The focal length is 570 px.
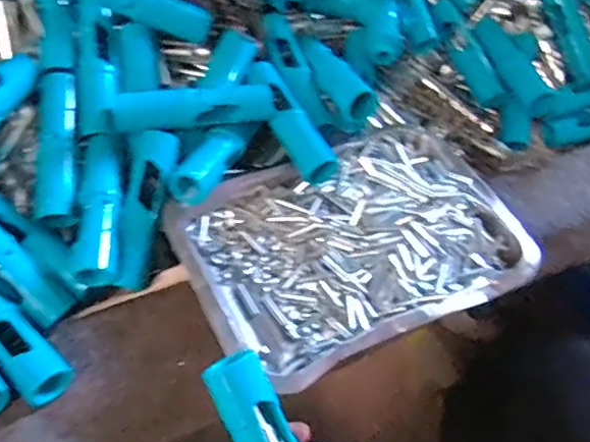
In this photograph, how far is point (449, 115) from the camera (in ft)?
1.92

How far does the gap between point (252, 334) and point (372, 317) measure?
0.09 metres

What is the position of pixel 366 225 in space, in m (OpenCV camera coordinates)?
(0.055, 0.004, 0.444)

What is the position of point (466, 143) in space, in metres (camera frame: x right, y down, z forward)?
(0.166, -0.075, 0.553)

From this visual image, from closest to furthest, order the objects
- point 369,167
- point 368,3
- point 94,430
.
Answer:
point 94,430, point 369,167, point 368,3

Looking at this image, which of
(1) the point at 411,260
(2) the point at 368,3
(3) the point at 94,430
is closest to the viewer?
(3) the point at 94,430

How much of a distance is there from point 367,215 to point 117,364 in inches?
8.34

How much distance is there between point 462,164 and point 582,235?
129 millimetres

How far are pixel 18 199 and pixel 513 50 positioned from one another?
0.47 m

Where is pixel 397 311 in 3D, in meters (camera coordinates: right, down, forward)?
(0.074, 0.065, 0.413)

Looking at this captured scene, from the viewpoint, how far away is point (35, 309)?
0.40 metres

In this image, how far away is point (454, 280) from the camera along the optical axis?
43.5 centimetres

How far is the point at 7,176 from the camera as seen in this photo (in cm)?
47.4

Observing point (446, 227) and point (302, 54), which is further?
point (302, 54)

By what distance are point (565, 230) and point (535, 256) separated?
0.08 m

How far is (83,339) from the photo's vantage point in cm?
40.1

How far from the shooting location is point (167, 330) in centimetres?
40.9

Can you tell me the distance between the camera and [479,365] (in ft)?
2.77

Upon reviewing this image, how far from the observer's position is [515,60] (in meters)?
0.56

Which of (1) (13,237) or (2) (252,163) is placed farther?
(2) (252,163)

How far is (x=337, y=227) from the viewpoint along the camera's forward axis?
44.4cm

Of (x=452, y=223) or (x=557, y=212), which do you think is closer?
(x=452, y=223)

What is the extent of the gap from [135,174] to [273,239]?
117mm
